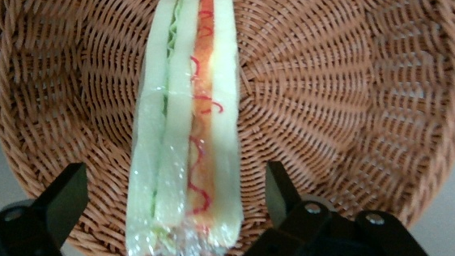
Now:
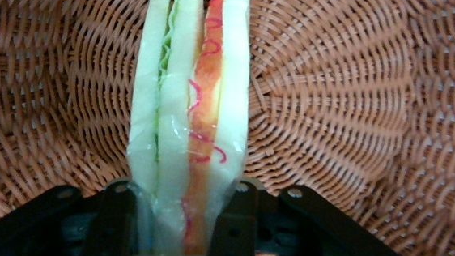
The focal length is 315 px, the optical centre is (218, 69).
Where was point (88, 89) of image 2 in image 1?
[99, 83]
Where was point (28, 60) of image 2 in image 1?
[49, 59]
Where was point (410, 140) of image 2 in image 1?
[373, 114]
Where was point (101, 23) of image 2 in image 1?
[109, 26]
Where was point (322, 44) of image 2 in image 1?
[295, 36]
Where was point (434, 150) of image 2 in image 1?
[390, 120]
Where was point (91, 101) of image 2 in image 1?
[102, 93]
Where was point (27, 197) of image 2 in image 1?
[52, 175]
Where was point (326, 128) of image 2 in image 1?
[302, 106]
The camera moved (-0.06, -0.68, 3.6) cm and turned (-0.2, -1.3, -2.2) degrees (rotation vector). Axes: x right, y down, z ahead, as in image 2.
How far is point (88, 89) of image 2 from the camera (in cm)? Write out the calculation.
Same point in image 1: (99, 83)
Lens distortion: small
With the camera's turn undone = (99, 83) rotated by (0.2, 1.3, 2.2) degrees = (107, 77)
Parallax in x = 107 − 88 = 19 px
Pixels from centre = 107 − 218 = -111 px
Depth = (focal length × move right − pixels from centre × move ahead) / parallax = (315 × (-0.06) − (-111) × 3.6) / 19 = (-18.9 − (-399.6)) / 19 = 380.7 / 19 = 20.0 cm
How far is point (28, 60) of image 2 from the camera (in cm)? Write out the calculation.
Same point in image 1: (49, 59)
Lens distortion: small
With the camera's turn undone = (49, 59) rotated by (0.2, 1.3, 2.2) degrees = (59, 52)
Parallax in x = 59 − 28 = 31 px
Pixels from centre = 59 − 218 = -159 px
Depth = (focal length × move right − pixels from centre × move ahead) / parallax = (315 × (-0.06) − (-159) × 3.6) / 31 = (-18.9 − (-572.4)) / 31 = 553.5 / 31 = 17.9 cm
